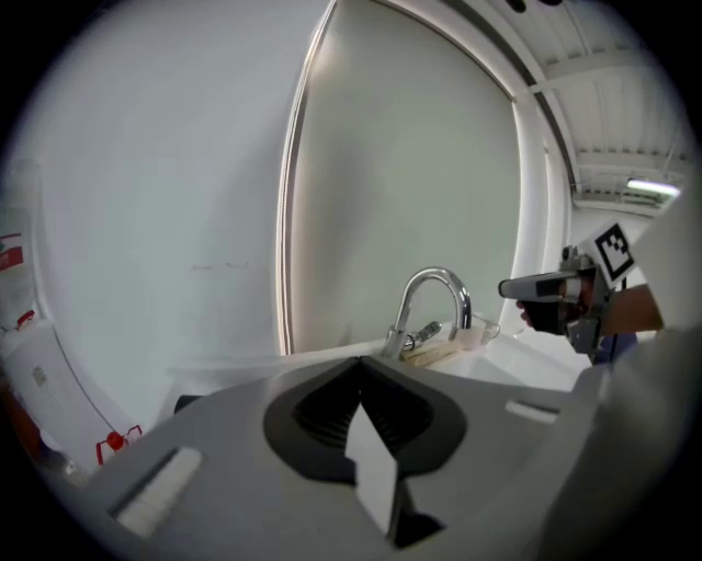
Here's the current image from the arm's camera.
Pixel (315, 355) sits 328 millimetres from the camera.
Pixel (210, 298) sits 239 millimetres from the camera.
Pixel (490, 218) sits 676 millimetres from the camera.
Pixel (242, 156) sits 210 millimetres from the camera.
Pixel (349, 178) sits 415 millimetres from the camera.
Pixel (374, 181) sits 441 millimetres from the camera.
